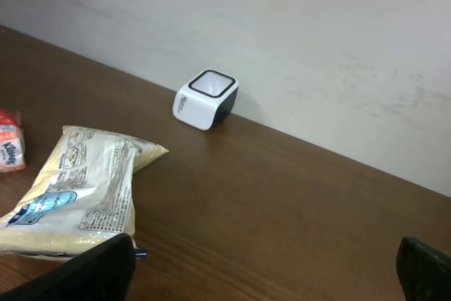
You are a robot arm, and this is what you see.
So is the orange snack pack @ x=15, y=164 left of the fingers, or right of them? Return JSON.
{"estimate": "left"}

Report the distance the orange snack pack @ x=15, y=164 lies ahead of the fingertips along the gripper's heading. [millimeters] Return JSON.
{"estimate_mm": 203}

